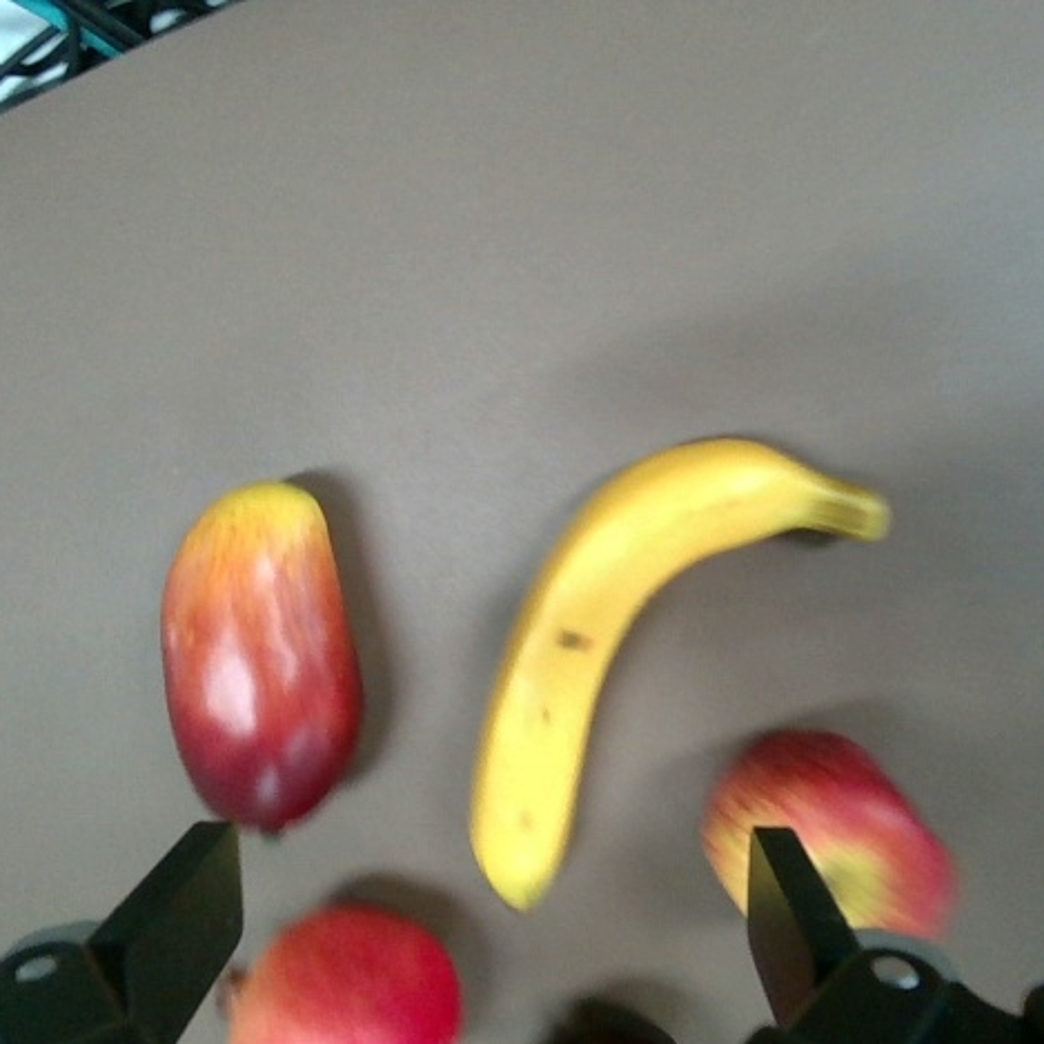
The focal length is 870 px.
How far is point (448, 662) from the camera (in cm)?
32.5
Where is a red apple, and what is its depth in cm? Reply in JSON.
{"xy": [815, 784], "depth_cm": 25.9}
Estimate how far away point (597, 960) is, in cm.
33.1
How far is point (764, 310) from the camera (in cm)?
29.9
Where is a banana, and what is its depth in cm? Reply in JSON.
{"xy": [702, 499], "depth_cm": 27.5}
